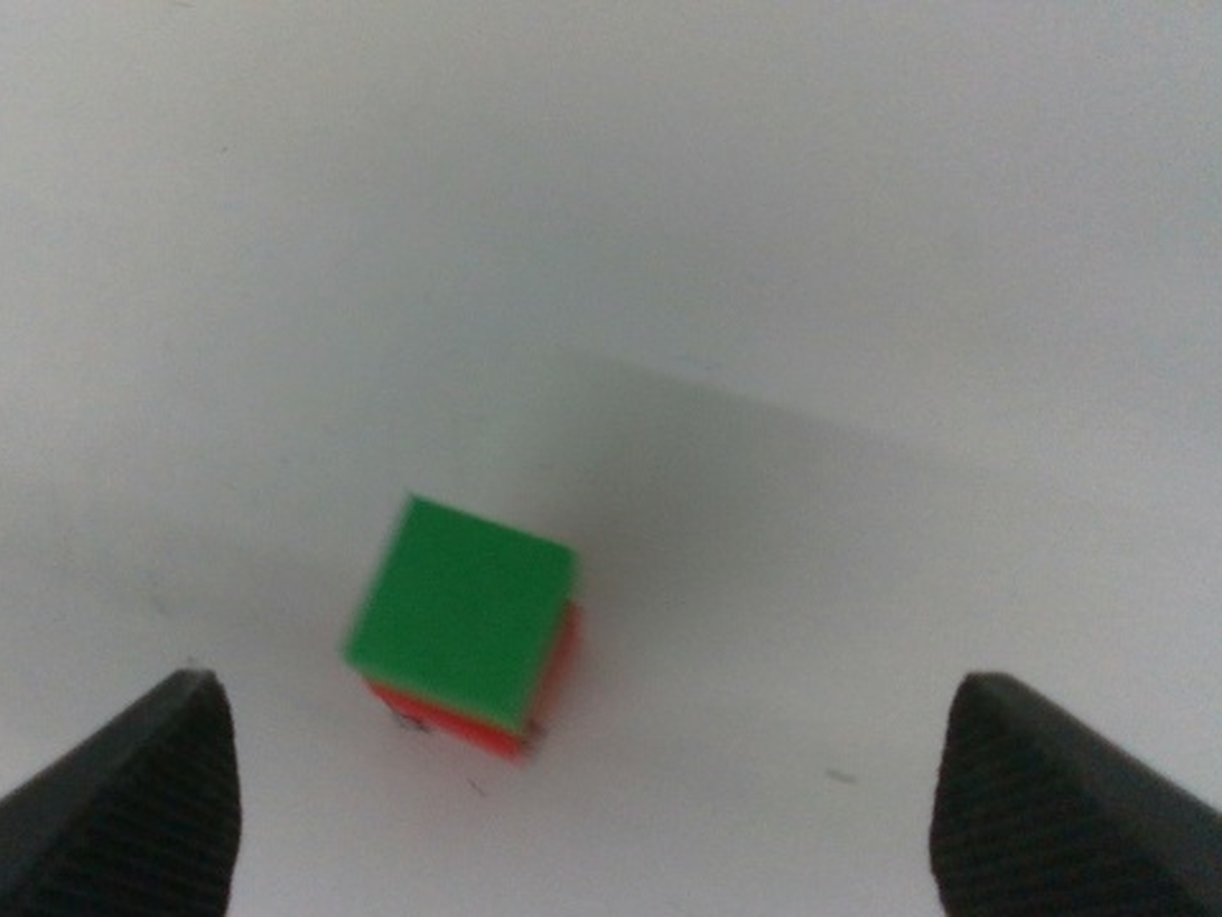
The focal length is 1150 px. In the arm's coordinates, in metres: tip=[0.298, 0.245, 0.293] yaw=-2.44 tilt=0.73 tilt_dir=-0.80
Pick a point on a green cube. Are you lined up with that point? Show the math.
Green cube: pixel (459, 602)
Spot straight below the gripper: (595, 865)
Error right in the image: about -0.034 m
Error up in the image: about 0.060 m
Image right, in the arm's axes = (cos(yaw), sin(yaw)) = (cos(-2.44), sin(-2.44)) = (-0.764, -0.645)
Image up, in the arm's axes = (-sin(yaw), cos(yaw)) = (0.645, -0.764)
Move = error right * image right + error up * image up = -0.034 * (-0.764, -0.645) + 0.060 * (0.645, -0.764) = (0.065, -0.024) m
Target = tip + move = (0.298, 0.245) + (0.065, -0.024) = (0.363, 0.221) m
Length of the move = sqrt(0.065^2 + (-0.024)^2) = 0.069 m
Lined up (within 0.02 m)? 0.069 >= 0.02, so no
